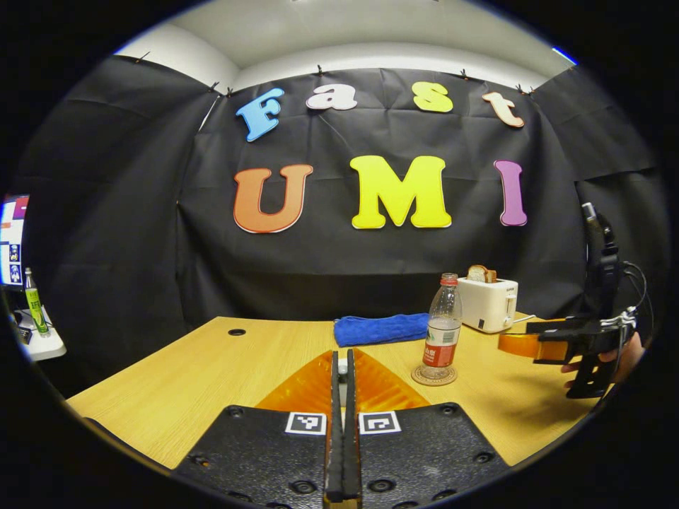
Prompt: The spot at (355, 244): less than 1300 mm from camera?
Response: Yes.

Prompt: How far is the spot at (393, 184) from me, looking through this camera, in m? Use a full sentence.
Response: Relative to the camera, the spot at (393, 184) sits at a depth of 0.74 m.

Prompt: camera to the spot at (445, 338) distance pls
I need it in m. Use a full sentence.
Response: Measured from the camera, the spot at (445, 338) is 0.33 m away.

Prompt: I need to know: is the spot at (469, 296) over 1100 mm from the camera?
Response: No.

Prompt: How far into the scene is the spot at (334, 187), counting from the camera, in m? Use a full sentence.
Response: The distance between the lens and the spot at (334, 187) is 0.78 m.

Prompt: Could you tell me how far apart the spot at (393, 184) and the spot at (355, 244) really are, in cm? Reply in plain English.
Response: Straight-line distance, the spot at (393, 184) to the spot at (355, 244): 28 cm.

